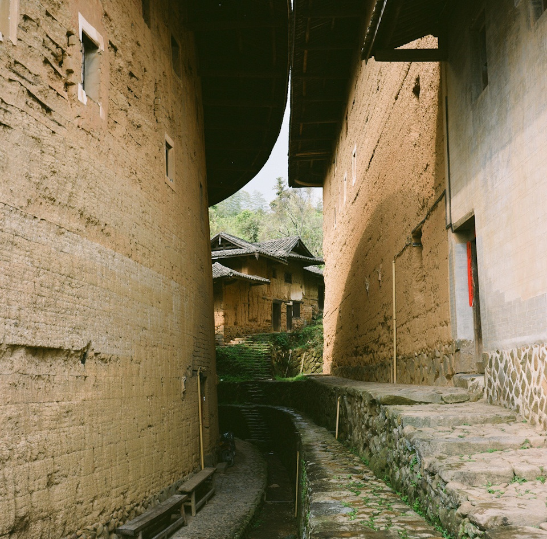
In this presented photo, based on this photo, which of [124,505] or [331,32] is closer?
[124,505]

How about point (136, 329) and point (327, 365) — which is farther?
point (327, 365)

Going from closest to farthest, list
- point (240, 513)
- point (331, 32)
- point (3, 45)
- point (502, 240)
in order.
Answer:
point (3, 45) < point (502, 240) < point (240, 513) < point (331, 32)

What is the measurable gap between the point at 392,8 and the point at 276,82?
20.9ft

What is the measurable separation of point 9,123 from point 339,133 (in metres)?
13.8

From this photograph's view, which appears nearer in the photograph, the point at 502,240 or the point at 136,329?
the point at 502,240

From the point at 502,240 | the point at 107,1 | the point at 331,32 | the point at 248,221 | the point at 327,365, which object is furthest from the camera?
the point at 248,221

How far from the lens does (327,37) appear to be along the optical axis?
13.4 metres

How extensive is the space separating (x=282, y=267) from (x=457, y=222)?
89.5 feet

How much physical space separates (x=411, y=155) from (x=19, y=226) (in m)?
6.32

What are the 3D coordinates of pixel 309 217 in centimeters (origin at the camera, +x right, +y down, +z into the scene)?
(351, -508, 5631)

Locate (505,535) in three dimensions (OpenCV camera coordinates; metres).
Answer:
(1.20, 1.37, 2.96)

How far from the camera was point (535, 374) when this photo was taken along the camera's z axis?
482 centimetres

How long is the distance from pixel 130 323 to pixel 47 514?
2489mm

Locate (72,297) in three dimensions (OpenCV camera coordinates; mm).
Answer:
(-1953, 269, 5562)

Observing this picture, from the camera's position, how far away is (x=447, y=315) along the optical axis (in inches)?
289

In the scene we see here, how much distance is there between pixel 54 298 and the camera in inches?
207

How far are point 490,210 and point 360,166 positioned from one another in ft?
27.0

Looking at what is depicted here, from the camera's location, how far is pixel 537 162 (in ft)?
15.7

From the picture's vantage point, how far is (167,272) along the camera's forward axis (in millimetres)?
8617

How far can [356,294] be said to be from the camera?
1459 centimetres

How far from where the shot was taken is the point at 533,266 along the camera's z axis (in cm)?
486

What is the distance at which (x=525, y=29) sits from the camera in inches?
196
